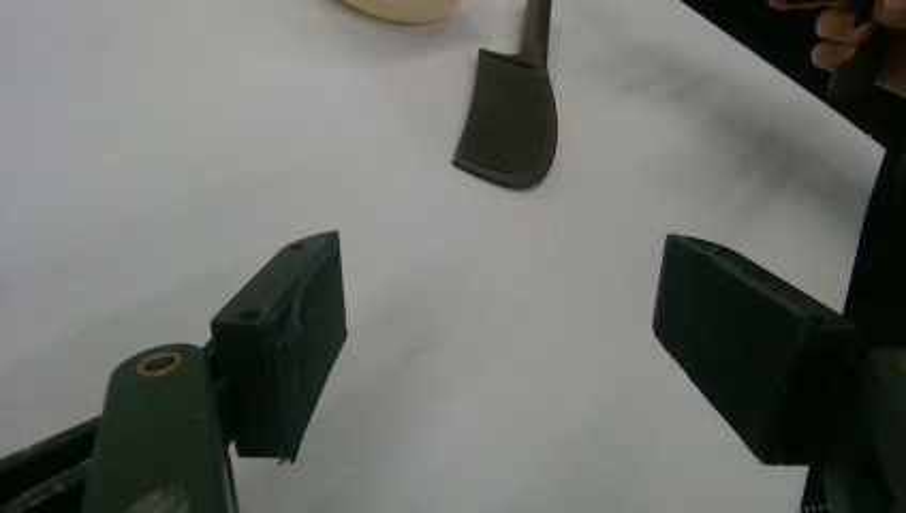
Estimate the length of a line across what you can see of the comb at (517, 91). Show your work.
Real span ≈ 5.0 cm
Endpoints: (474, 81), (555, 100)
Apparent span = √((555 − 474)² + (100 − 81)²) = 83 px
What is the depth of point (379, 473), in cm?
13.5
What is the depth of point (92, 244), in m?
0.143
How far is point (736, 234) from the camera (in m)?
0.284
